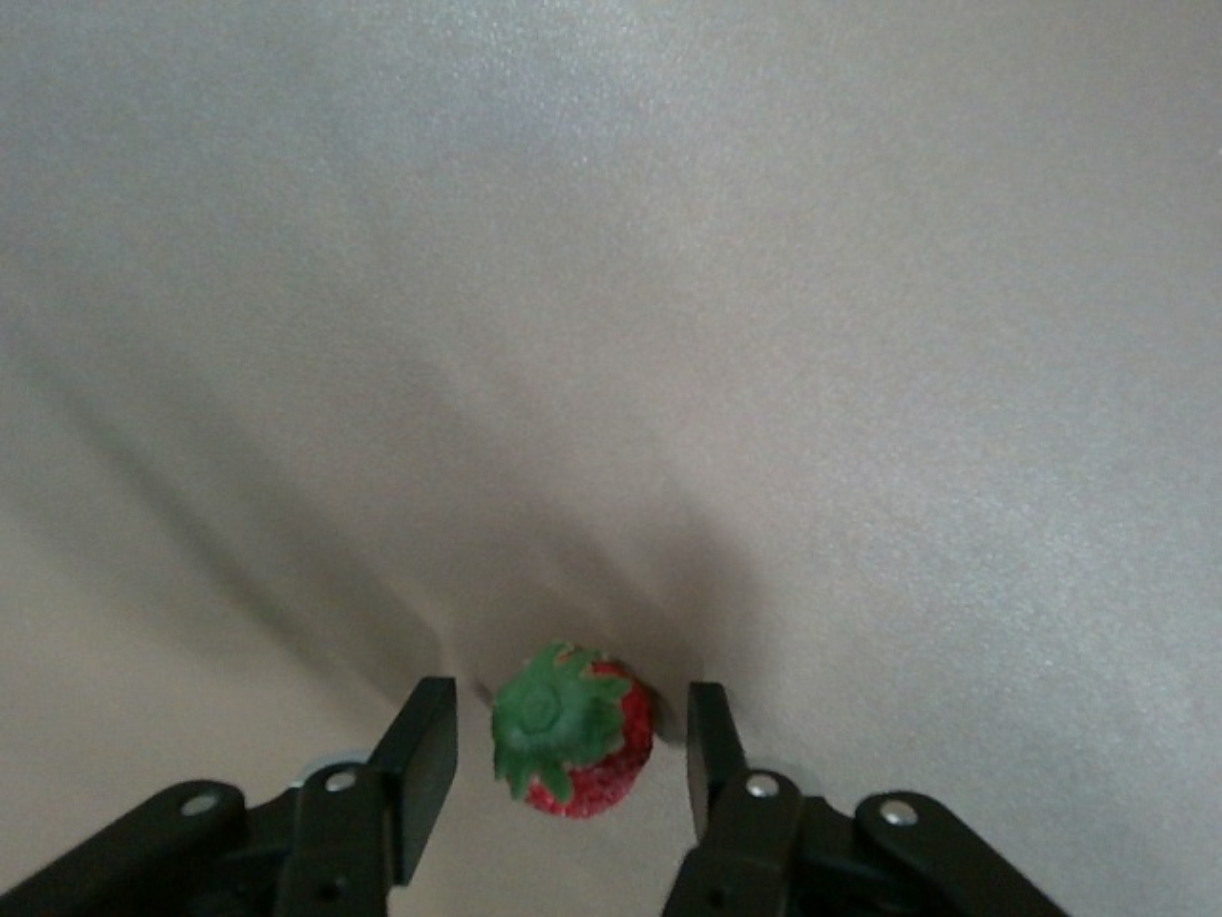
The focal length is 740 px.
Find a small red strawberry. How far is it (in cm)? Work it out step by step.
Position in the image: (575, 717)
Endpoints: (533, 804), (605, 659)
Size in the image = √((605 − 533)² + (804 − 659)²) = 162 px
Actual size ≈ 3.0 cm
Depth = focal length × actual size / size in the image = 740 × 3.0 / 162 = 13.7 cm
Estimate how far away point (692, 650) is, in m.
0.154
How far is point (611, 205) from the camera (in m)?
0.141
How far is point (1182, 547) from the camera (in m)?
0.141
